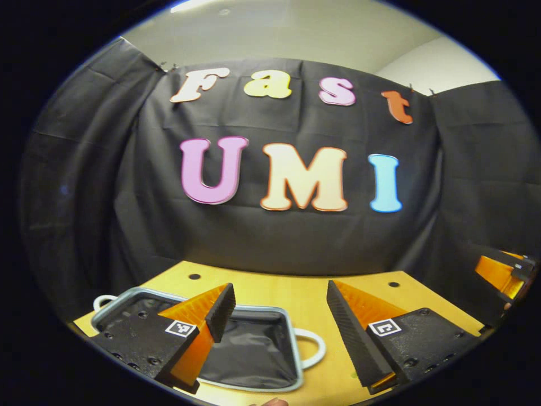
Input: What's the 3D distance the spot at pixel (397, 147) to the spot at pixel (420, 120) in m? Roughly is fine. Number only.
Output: 0.32
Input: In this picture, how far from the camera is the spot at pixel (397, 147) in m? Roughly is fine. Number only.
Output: 0.64
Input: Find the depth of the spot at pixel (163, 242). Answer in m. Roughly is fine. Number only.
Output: 0.74
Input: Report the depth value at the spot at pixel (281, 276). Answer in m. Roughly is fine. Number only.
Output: 0.66
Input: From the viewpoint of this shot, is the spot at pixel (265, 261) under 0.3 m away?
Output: No.
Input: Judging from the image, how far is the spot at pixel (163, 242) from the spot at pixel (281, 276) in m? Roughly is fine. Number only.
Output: 0.57
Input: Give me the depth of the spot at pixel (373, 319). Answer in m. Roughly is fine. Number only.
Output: 0.07
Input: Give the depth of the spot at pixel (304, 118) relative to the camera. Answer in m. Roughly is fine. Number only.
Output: 0.68
